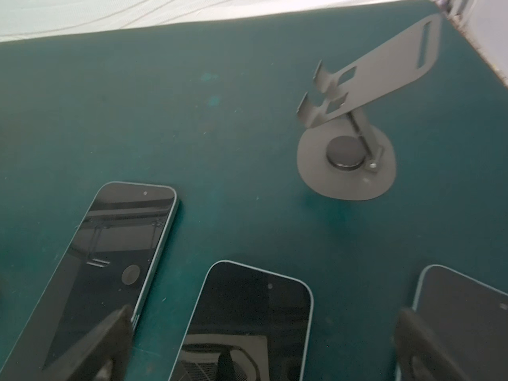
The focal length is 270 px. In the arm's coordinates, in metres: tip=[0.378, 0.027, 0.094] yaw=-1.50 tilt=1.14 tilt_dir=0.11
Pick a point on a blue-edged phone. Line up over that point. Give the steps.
Blue-edged phone: at (248, 337)
Spot straight below the gripper: (270, 356)
Error right in the image ≈ -0.013 m
Error up in the image ≈ 0.009 m
Image right, in the arm's axes = (cos(yaw), sin(yaw)) = (cos(-1.50), sin(-1.50)) = (0.071, -0.997)
Image up, in the arm's axes = (-sin(yaw), cos(yaw)) = (0.997, 0.071)
Move = error right · image right + error up · image up = -0.013 · (0.071, -0.997) + 0.009 · (0.997, 0.071) = (0.008, 0.014) m
Target = tip + move = (0.378, 0.027) + (0.008, 0.014) = (0.386, 0.041) m
Length of the move = √(0.008² + 0.014²) = 0.016 m
Lined up already (within 0.02 m)? 0.016 < 0.02, so yes
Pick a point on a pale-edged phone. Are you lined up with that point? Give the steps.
Pale-edged phone: at (112, 255)
Spot straight below the gripper: (270, 356)
Error right in the image ≈ -0.118 m
Error up in the image ≈ 0.060 m
Image right, in the arm's axes = (cos(yaw), sin(yaw)) = (cos(-1.50), sin(-1.50)) = (0.071, -0.997)
Image up, in the arm's axes = (-sin(yaw), cos(yaw)) = (0.997, 0.071)
Move = error right · image right + error up · image up = -0.118 · (0.071, -0.997) + 0.060 · (0.997, 0.071) = (0.051, 0.122) m
Target = tip + move = (0.378, 0.027) + (0.051, 0.122) = (0.429, 0.149) m
Length of the move = √(0.051² + 0.122²) = 0.132 m
Lined up (within 0.02 m)? 0.132 ≥ 0.02, so no
